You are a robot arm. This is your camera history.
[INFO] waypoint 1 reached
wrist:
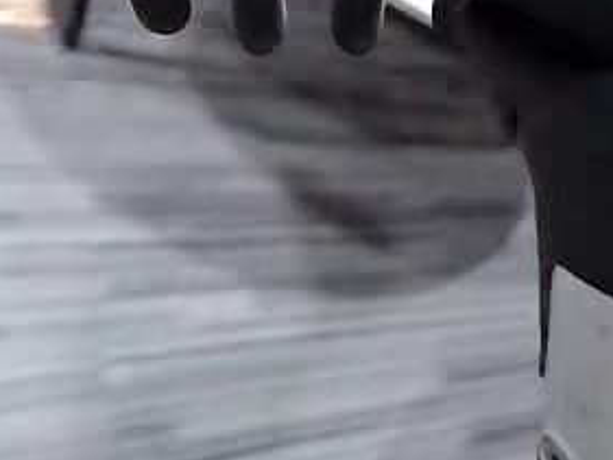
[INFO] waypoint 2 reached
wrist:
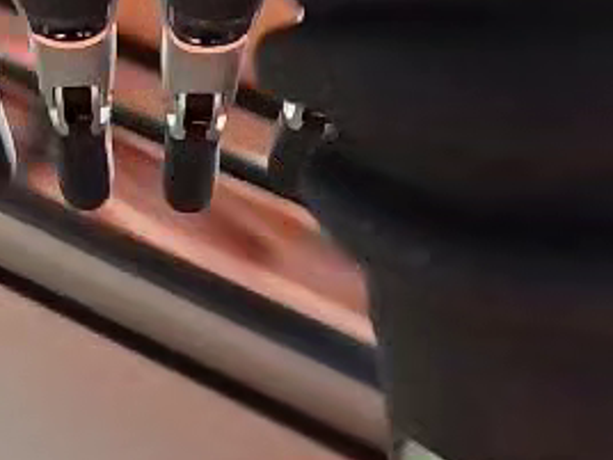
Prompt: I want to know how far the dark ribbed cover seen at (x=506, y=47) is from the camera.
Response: 59 millimeters.

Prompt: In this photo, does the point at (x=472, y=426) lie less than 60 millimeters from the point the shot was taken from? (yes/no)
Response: No.

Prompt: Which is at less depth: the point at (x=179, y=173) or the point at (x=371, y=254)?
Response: The point at (x=371, y=254).

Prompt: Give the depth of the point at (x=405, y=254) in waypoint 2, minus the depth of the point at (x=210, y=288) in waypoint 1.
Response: -633 millimeters.

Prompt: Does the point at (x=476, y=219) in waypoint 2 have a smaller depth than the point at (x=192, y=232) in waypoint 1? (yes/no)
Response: Yes.

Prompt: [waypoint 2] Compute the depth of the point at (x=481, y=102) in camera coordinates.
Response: 60 millimeters.

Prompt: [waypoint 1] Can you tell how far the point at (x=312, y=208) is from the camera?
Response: 809 millimeters.

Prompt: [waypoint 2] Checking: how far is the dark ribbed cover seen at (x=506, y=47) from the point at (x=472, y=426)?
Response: 39 millimeters.

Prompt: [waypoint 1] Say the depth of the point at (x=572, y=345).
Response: 81 millimeters.

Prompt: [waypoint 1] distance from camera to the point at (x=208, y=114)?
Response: 810 millimeters.

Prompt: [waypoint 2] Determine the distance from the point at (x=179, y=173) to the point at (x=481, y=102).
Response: 144 millimeters.

